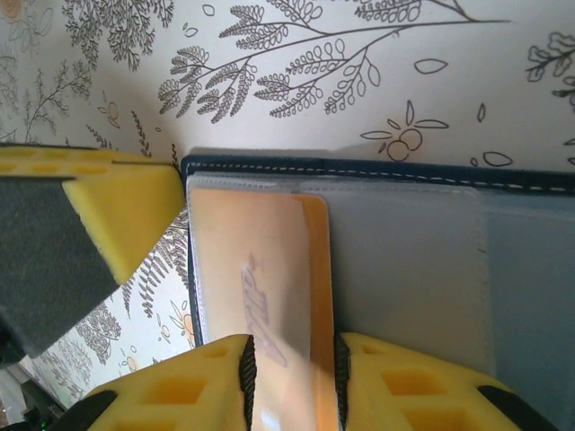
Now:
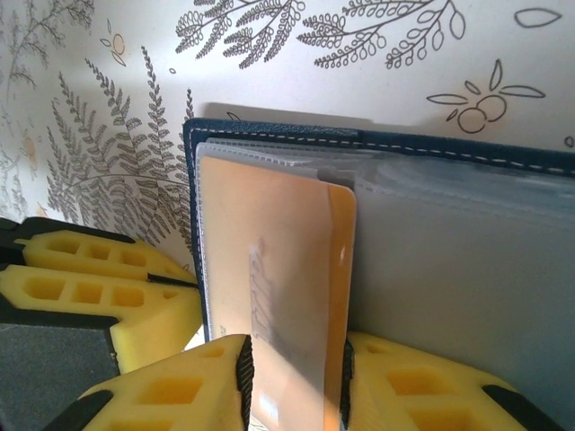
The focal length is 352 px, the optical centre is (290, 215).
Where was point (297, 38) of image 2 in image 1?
[254, 95]
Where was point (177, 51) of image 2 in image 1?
[160, 113]
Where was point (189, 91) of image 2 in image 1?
[173, 145]
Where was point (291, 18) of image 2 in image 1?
[247, 79]
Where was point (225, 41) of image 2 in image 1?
[198, 102]
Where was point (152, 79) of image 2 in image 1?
[142, 138]
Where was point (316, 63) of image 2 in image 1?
[271, 114]
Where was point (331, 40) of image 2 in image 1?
[281, 95]
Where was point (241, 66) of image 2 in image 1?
[212, 121]
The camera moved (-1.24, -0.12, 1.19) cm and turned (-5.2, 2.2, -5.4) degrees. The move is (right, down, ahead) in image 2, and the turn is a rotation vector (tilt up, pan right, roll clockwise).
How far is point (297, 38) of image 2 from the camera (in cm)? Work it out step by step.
In image 1: (254, 95)
Lens distortion: small
Corrected for the turn = (254, 95) rotated by (5.2, -2.2, 5.4) degrees = (252, 54)
Disparity in x = 252 − 297 = -45 px
Pixels from centre = 252 − 290 = -38 px
Depth = (focal length × move right − pixels from centre × move ahead) ÷ disparity = (352 × (-1.24) − (-38) × 1.19) ÷ (-45) = (-436.48 − (-45.22)) ÷ (-45) = -391.26 ÷ (-45) = 8.7 cm
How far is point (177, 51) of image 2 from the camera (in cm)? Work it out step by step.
In image 1: (160, 113)
Lens distortion: small
Corrected for the turn = (160, 113) rotated by (5.2, -2.2, 5.4) degrees = (152, 62)
Disparity in x = 152 − 177 = -25 px
Pixels from centre = 152 − 290 = -138 px
Depth = (focal length × move right − pixels from centre × move ahead) ÷ disparity = (352 × (-1.24) − (-138) × 1.19) ÷ (-25) = (-436.48 − (-164.22)) ÷ (-25) = -272.26 ÷ (-25) = 10.9 cm
